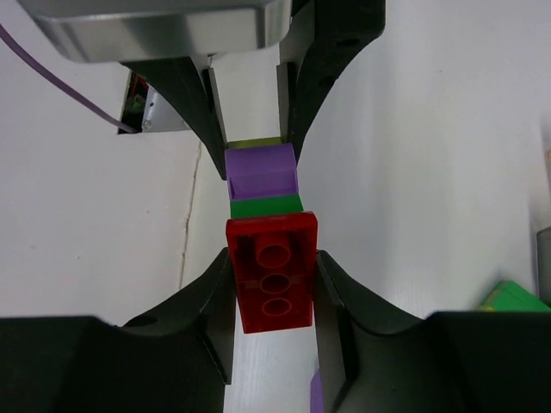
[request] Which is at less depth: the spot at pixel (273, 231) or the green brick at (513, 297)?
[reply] spot at pixel (273, 231)
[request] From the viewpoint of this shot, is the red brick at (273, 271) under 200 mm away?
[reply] Yes
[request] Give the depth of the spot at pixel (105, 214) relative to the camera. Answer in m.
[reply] 0.442
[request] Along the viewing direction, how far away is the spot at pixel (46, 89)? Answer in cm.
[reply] 52.9
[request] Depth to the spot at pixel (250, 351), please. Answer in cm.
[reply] 35.9
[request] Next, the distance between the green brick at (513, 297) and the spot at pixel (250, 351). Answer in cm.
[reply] 25.3
